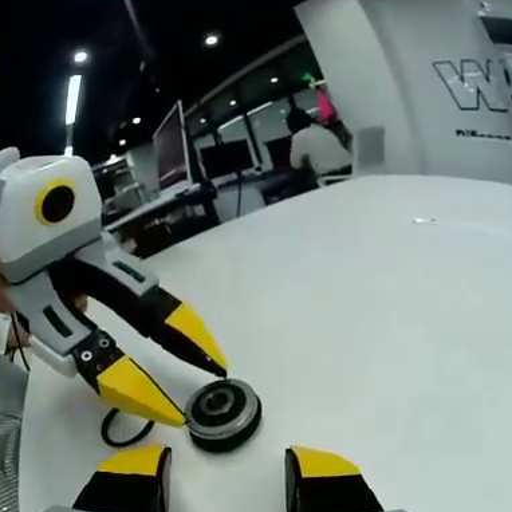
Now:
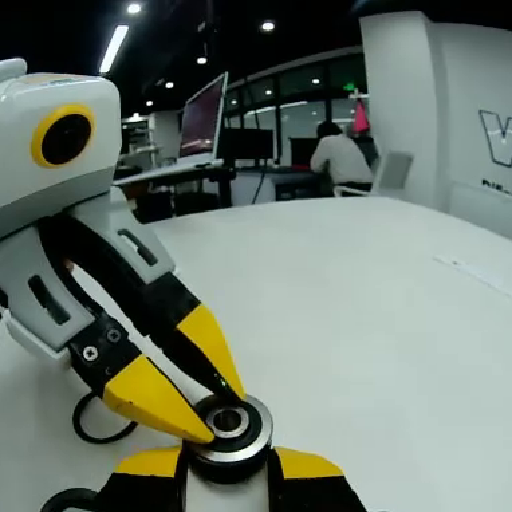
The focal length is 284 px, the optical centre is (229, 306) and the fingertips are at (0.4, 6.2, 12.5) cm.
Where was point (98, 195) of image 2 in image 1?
[92, 240]
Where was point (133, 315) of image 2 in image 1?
[134, 323]
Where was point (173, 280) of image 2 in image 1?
[159, 290]
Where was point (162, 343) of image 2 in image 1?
[160, 340]
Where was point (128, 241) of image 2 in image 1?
[121, 269]
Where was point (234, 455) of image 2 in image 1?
[222, 428]
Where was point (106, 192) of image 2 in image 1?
[99, 237]
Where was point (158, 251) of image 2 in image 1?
[145, 271]
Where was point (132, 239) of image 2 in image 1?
[123, 267]
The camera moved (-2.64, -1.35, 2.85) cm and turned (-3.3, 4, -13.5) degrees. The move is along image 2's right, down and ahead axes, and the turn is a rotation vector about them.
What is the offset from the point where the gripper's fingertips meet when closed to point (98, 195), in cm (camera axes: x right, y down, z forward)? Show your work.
In image 1: (92, 240)
Lens distortion: too large to triangulate
Depth ≈ 13.1 cm
Right of the camera ≈ -7.0 cm
Down from the camera ≈ -5.9 cm
From the fingertips = (right, down, depth) − fingertips = (-7.0, -5.9, 13.1) − (0.4, 6.2, 12.5) = (-7.4, -12.1, 0.6) cm
Is that point where the fingertips would close? no
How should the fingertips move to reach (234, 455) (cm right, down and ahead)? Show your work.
In image 1: (222, 428)
Lens distortion: noticeable, but triangulation still works here
With the camera's turn undone = (222, 428) rotated by (3.3, -4, 13.5) degrees = (177, 403)
Shift in x = 177 − 234 = -57 px
Pixels from centre = 177 − 229 = -52 px
Depth = (focal length × move right − pixels from centre × move ahead) ÷ shift = (284 × (-2.64) − (-52) × 2.85) ÷ (-57) = (-749.76 − (-148.2)) ÷ (-57) = -601.56 ÷ (-57) = 10.6 cm
Right of the camera ≈ 0.2 cm
Down from the camera ≈ 6.2 cm
From the fingertips = (right, down, depth) − fingertips = (0.2, 6.2, 10.6) − (0.4, 6.2, 12.5) = (-0.2, 0.0, -1.9) cm
Is that point where the fingertips would close? yes
